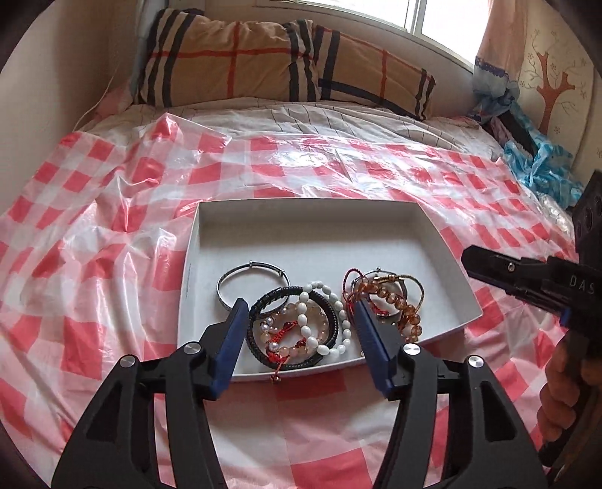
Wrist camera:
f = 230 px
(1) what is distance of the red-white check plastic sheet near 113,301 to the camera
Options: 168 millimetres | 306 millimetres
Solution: 168 millimetres
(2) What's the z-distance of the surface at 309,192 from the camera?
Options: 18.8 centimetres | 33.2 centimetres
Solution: 33.2 centimetres
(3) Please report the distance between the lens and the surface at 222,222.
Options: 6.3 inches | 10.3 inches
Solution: 10.3 inches
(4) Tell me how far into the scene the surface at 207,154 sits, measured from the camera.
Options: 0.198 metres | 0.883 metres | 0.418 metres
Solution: 0.418 metres
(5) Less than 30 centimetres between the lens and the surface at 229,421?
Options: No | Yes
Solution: Yes
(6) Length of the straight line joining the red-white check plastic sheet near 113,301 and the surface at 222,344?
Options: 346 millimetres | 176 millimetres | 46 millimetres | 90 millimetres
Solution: 176 millimetres
